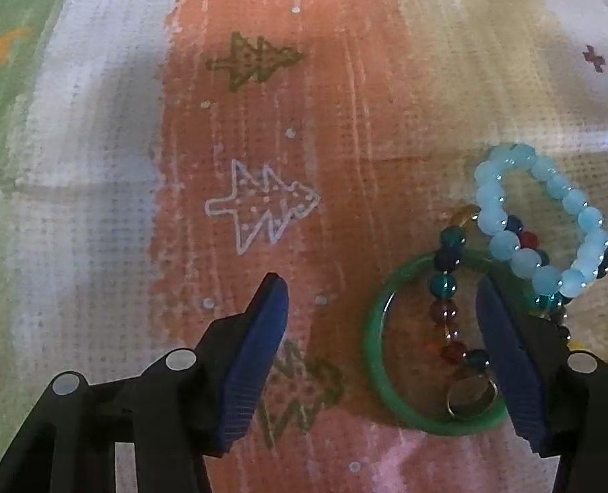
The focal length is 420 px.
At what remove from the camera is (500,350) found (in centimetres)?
9.2

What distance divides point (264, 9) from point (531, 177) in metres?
0.15

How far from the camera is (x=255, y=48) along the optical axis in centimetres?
16.6

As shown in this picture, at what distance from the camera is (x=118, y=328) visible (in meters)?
0.14

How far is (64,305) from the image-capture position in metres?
0.13

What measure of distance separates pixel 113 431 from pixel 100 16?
18.2 centimetres

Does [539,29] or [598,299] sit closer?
[598,299]

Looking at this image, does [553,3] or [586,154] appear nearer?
[586,154]

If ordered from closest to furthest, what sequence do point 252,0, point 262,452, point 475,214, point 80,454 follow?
point 80,454
point 262,452
point 475,214
point 252,0

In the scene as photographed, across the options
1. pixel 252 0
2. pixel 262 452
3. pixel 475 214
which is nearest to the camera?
pixel 262 452

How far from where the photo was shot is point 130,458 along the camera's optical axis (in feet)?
0.41

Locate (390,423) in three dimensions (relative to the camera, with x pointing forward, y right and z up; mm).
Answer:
(137, 28, -64)

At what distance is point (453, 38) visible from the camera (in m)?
0.17

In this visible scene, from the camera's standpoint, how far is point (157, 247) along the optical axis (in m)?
0.14

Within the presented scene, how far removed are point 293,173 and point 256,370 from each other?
3.24 inches

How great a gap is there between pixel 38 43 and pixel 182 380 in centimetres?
18.2

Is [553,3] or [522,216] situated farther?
[553,3]

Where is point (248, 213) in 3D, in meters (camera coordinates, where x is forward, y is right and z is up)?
(0.150, -0.021, 0.012)

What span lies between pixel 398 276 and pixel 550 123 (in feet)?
0.35

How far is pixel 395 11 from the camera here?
0.580 feet

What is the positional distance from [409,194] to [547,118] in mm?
83

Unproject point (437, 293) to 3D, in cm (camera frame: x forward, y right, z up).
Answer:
(14.0, 4.6, -1.7)

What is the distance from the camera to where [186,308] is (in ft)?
0.46
